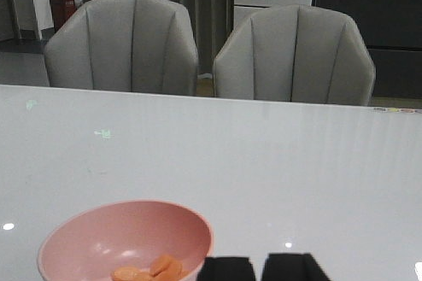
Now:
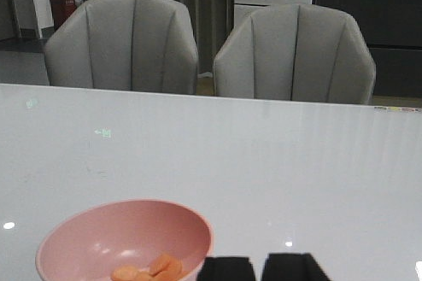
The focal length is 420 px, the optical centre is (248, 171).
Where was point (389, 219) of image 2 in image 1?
[388, 220]
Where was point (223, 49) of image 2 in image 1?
[223, 50]
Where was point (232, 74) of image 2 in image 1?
[232, 75]
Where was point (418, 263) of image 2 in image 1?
[417, 264]
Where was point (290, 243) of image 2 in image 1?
[289, 244]
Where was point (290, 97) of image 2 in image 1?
[290, 98]
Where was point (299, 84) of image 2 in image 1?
[298, 86]
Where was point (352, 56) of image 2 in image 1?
[351, 58]
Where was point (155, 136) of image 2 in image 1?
[155, 137]
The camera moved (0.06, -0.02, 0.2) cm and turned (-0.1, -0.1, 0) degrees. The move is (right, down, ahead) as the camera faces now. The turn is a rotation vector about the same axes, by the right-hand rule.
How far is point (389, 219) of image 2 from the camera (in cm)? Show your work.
In image 1: (388, 220)
Lens distortion: small
With the camera's turn undone = (388, 220) rotated by (0.1, 0.1, 0) degrees = (389, 219)
Parallax in x = 389 - 389 = 0 px, too small to triangulate
Depth ≈ 49.0 cm
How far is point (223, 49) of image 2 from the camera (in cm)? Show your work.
In image 1: (223, 50)
Lens distortion: small
With the camera's turn undone = (223, 50) rotated by (0.1, 0.1, 0) degrees = (224, 49)
Parallax in x = 224 - 223 = 1 px, too small to triangulate
Depth ≈ 126.0 cm
